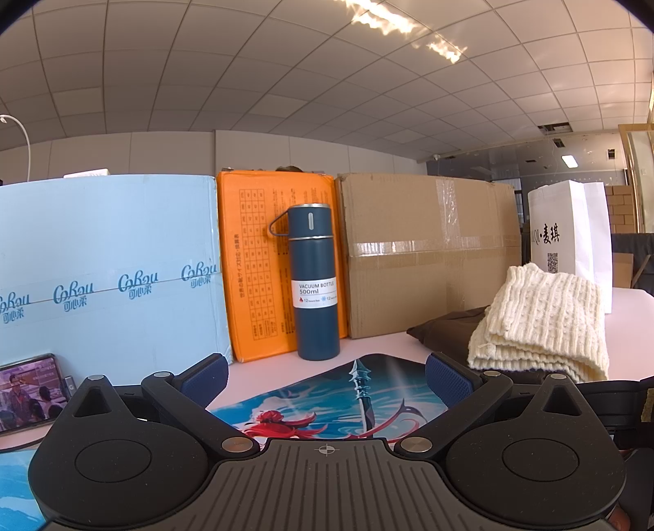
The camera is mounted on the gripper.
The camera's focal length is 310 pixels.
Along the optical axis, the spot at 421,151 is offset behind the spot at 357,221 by 15.1 ft.
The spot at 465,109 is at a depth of 10.6 ft.
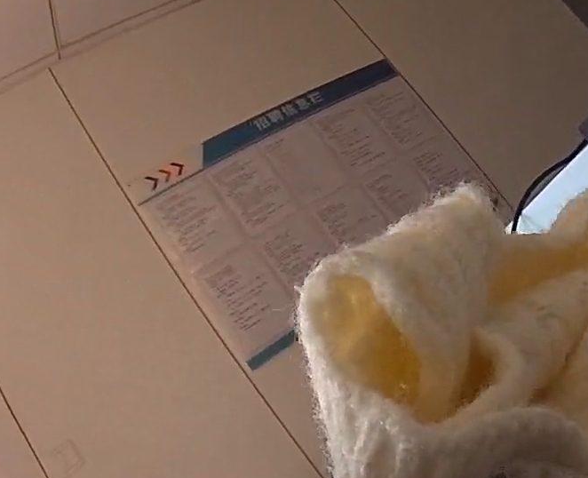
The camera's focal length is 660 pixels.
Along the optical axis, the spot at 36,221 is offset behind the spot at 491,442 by 6.6 ft.
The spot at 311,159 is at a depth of 7.8 ft.
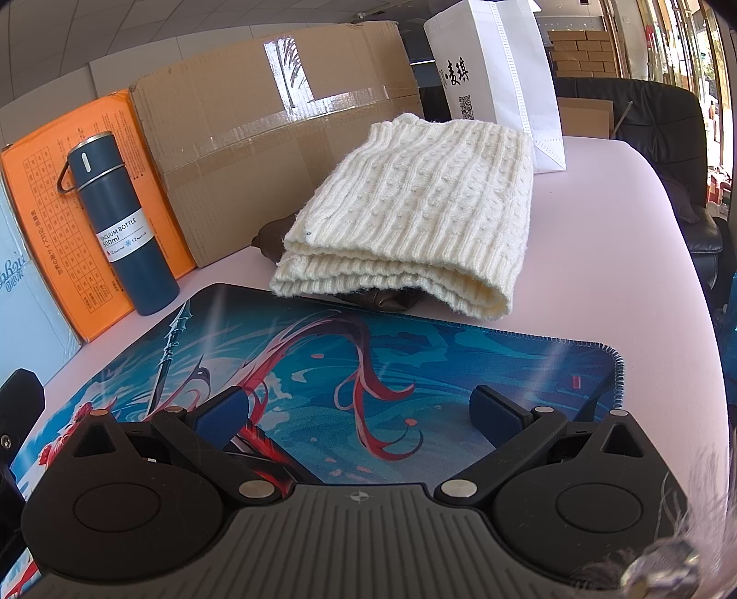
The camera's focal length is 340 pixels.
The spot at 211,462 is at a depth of 0.2 ft.
